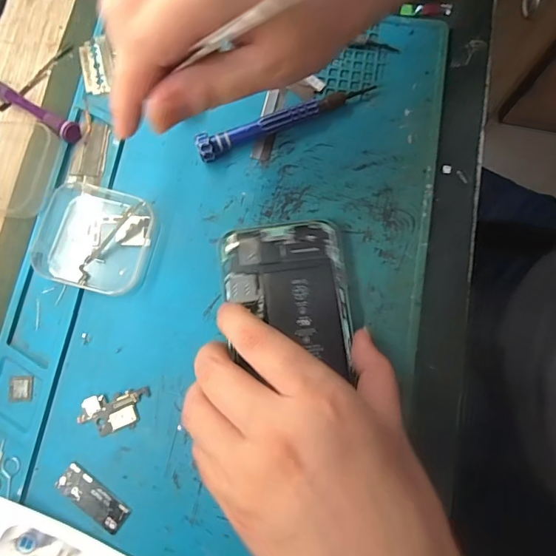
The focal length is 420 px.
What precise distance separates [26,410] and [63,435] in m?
0.03

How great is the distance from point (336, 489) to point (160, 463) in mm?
123

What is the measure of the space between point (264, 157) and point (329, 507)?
0.21 metres

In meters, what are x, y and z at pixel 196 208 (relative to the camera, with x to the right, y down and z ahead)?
(-0.053, -0.045, 0.272)

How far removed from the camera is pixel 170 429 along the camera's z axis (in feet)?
0.80

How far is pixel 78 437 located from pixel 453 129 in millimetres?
302

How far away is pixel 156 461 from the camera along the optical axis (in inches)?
9.37

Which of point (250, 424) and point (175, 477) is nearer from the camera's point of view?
point (250, 424)

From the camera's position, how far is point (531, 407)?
14.51 inches

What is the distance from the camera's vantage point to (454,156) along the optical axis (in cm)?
27.6

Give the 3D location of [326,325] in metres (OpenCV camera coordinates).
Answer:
(0.028, 0.028, 0.246)

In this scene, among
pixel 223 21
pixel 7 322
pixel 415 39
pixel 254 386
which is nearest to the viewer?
pixel 223 21

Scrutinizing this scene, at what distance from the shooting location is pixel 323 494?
0.16 meters

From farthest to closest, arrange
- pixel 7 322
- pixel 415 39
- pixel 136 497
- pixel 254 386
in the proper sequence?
pixel 415 39
pixel 7 322
pixel 136 497
pixel 254 386

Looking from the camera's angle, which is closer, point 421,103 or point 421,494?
point 421,494

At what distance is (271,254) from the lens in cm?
25.9

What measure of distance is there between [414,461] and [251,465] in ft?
0.24

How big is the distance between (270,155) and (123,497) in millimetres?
224

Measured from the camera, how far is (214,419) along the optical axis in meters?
0.18

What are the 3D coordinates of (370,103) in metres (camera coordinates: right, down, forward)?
(0.062, -0.118, 0.282)

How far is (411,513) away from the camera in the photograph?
16.0 centimetres

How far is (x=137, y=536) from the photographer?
0.755ft

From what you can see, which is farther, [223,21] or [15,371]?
[15,371]
